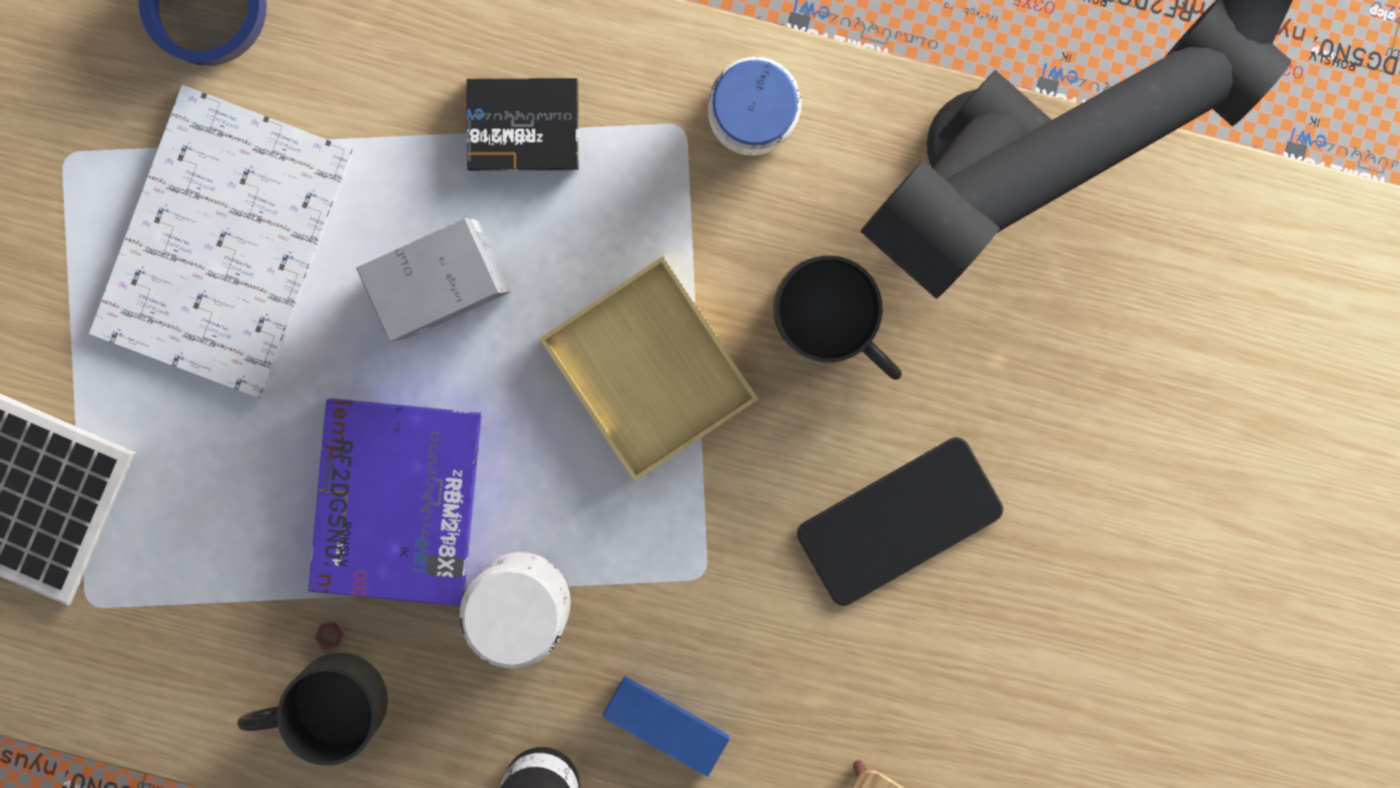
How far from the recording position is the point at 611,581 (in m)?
2.83

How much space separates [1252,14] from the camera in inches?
101.79

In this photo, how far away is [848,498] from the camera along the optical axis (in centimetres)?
281.9

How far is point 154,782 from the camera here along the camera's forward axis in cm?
347.4

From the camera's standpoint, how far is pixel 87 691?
2831 millimetres

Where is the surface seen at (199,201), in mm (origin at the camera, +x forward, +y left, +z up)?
(2809, 390, 150)

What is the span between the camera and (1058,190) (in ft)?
8.16

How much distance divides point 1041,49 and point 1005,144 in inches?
36.30

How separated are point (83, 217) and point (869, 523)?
0.66m

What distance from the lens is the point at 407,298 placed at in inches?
104.58

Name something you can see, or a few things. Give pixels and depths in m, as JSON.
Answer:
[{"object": "box", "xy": [433, 279], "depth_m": 2.656}]

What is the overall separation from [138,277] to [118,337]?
4.9 cm

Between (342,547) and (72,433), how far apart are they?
0.23 meters

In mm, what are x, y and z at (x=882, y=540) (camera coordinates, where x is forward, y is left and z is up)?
(2820, -143, -115)

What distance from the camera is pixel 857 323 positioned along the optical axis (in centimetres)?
281.9
